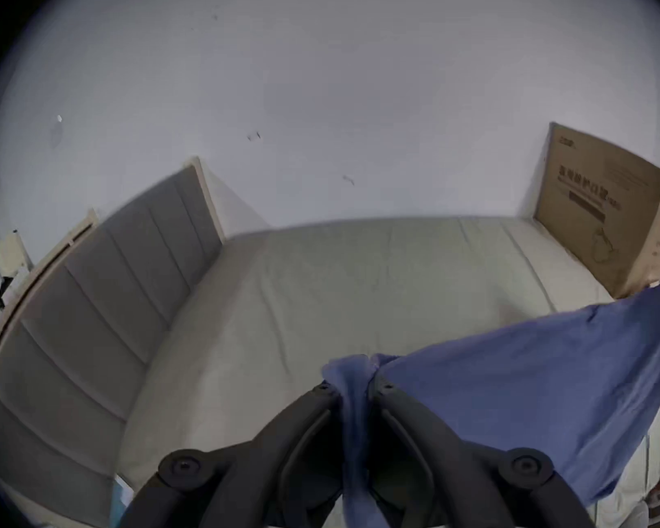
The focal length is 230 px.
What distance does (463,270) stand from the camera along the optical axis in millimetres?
606

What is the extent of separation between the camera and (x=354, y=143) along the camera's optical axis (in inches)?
30.14

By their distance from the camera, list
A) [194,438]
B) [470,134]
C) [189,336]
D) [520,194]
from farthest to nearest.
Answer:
[520,194] > [470,134] > [189,336] > [194,438]

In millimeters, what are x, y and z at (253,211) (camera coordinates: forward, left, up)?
(936, 322, 221)

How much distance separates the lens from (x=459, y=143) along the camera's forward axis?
2.376ft

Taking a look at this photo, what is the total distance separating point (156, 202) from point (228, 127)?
0.380 m

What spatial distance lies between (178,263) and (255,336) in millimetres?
406

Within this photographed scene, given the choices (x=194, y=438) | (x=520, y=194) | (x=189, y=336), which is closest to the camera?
(x=194, y=438)

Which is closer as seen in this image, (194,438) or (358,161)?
(194,438)

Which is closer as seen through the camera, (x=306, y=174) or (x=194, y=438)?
(x=194, y=438)

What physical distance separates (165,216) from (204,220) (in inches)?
8.95

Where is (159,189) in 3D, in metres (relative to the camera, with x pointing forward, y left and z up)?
(0.606, 0.559, 0.248)

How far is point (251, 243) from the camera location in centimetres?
93.2

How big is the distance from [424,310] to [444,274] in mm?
159

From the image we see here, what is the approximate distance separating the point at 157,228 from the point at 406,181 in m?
0.887

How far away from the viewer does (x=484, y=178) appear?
789mm

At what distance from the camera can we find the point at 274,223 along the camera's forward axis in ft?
3.171

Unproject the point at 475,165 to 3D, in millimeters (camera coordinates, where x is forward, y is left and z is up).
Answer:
(766, -579, 414)

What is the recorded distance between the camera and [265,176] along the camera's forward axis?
2.780ft

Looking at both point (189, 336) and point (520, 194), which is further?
point (520, 194)

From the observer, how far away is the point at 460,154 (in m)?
0.749

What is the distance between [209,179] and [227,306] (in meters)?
0.561

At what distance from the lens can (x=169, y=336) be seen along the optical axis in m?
0.562
